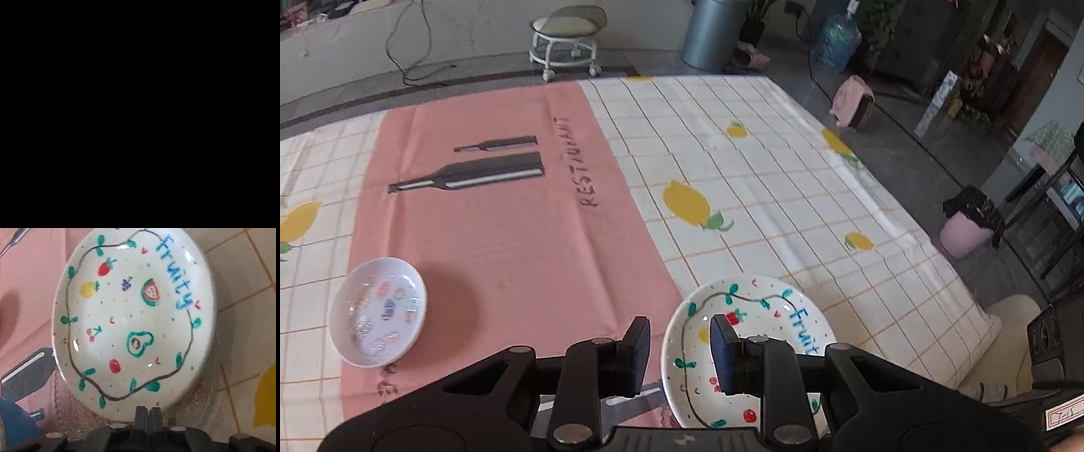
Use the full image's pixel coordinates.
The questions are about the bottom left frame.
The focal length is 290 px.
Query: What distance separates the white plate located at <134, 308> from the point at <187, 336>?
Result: Approximately 5cm.
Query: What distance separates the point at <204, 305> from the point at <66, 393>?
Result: Approximately 16cm.
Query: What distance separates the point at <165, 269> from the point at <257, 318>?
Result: Approximately 6cm.
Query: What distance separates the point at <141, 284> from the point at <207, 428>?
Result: Approximately 10cm.
